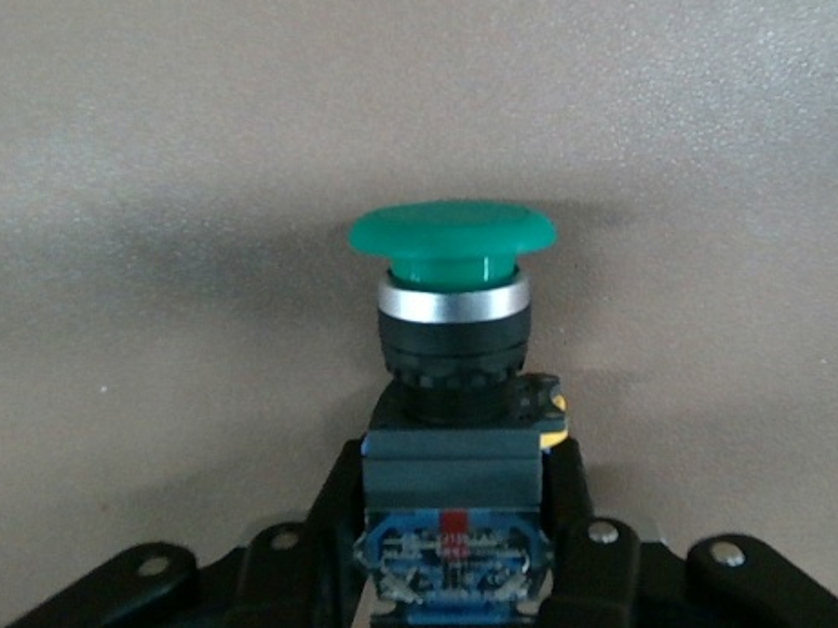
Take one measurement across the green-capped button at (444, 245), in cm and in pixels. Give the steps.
True size ≈ 3.7 cm
Opposite edges: (352, 245), (548, 245)
Apparent size = 548 − 352 = 196 px
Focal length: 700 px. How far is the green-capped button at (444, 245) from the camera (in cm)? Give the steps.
Depth = focal length × true size / apparent size = 700 × 3.7 / 196 = 13.2 cm
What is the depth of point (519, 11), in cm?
14.8
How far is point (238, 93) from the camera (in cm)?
15.1
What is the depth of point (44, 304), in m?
0.157
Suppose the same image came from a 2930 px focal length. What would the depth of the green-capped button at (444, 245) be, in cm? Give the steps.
Depth = focal length × true size / apparent size = 2930 × 3.7 / 196 = 55.3 cm
